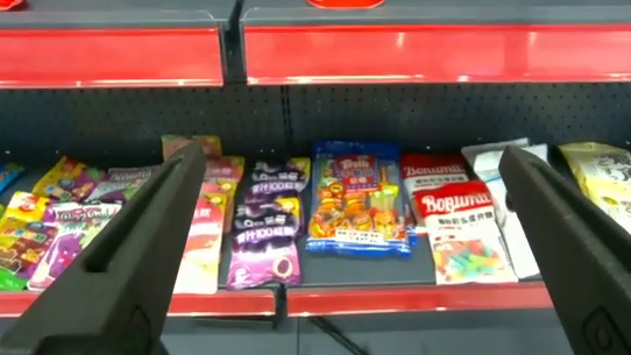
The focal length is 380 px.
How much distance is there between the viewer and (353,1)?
0.280 m

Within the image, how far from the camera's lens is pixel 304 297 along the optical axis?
0.586m

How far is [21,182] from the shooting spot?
0.751 m

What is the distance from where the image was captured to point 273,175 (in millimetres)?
719

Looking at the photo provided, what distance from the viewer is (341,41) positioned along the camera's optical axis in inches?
10.86

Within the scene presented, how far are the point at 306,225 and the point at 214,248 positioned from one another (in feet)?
0.505

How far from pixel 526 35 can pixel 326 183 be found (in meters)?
0.439

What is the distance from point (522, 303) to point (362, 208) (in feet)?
0.953

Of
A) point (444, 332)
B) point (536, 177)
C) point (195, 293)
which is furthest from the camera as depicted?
point (444, 332)

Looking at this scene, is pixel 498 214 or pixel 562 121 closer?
pixel 498 214

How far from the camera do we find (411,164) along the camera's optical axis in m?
0.736

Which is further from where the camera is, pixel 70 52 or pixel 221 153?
pixel 221 153

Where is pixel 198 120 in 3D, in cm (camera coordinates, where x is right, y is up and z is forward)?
(-21.9, 10.7, 72.4)

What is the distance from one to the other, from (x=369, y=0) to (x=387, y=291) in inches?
17.21

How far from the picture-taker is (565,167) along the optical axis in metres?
0.736

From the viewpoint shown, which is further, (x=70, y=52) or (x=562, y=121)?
(x=562, y=121)

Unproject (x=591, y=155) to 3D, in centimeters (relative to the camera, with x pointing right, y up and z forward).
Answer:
(54.5, 4.3, 73.8)

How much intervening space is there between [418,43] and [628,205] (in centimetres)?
62.1

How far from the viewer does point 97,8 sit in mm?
295

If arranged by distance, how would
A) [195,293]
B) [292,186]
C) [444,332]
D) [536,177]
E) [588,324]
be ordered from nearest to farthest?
1. [588,324]
2. [536,177]
3. [195,293]
4. [292,186]
5. [444,332]

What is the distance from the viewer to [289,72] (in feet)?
0.931

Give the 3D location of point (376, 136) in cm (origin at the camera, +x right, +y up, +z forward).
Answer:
(11.9, 7.9, 74.4)

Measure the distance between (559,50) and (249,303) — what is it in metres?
0.510
